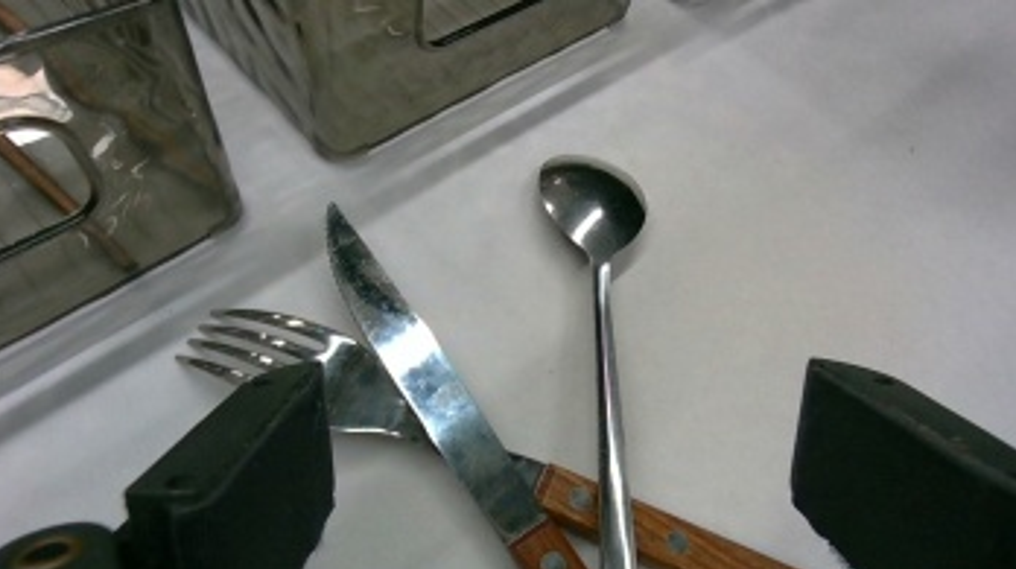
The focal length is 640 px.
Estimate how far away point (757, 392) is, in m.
0.196
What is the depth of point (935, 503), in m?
0.071
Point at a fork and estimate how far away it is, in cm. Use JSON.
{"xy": [252, 342], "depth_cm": 16.8}
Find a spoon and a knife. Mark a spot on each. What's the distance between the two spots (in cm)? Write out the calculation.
Spoon: pixel (588, 194), depth ≈ 21.5 cm
Knife: pixel (459, 430), depth ≈ 16.4 cm
Offset across the image ≈ 8.4 cm
Depth offset = 21.5 − 16.4 = 5.1 cm
Distance = √(offset across the image² + depth offset²) = √(8.4² + 5.1²) = 9.8 cm
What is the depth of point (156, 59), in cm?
13.6
